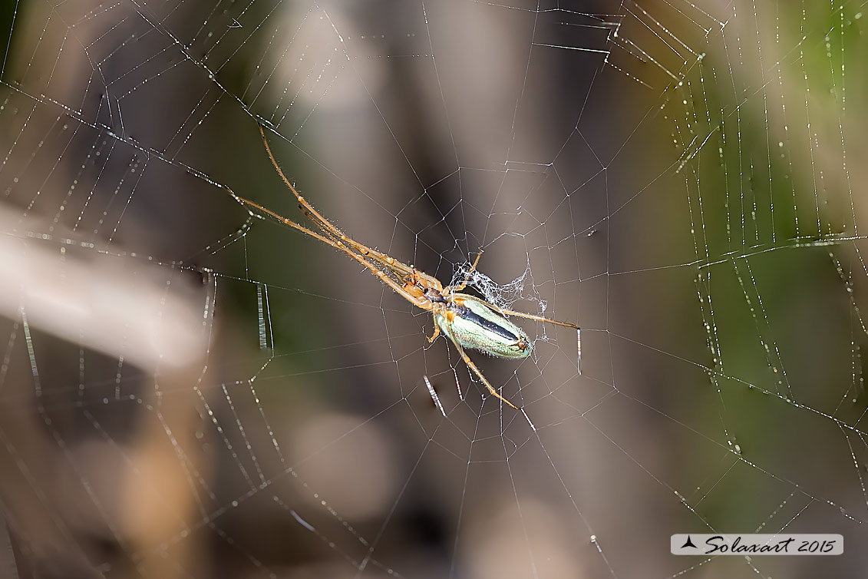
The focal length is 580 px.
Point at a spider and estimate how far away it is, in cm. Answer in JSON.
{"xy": [427, 292], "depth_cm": 4.0}
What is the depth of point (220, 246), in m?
0.039
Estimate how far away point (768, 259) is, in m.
0.037
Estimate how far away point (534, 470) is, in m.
0.045
